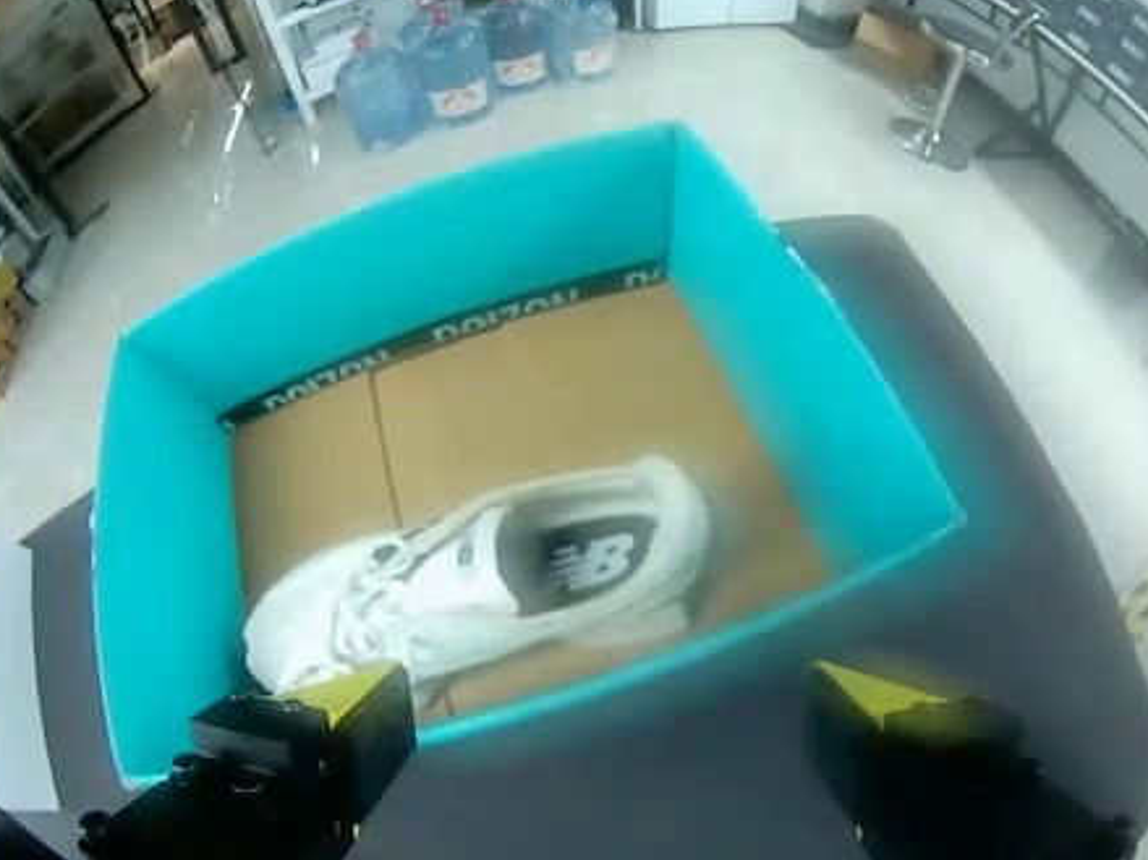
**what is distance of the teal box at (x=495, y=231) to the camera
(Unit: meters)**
0.331 meters

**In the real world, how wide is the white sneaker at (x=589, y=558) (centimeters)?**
7.6 centimeters

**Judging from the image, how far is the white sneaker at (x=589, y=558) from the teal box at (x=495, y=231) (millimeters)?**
216 millimeters

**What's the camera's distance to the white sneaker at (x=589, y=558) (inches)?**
11.7 inches

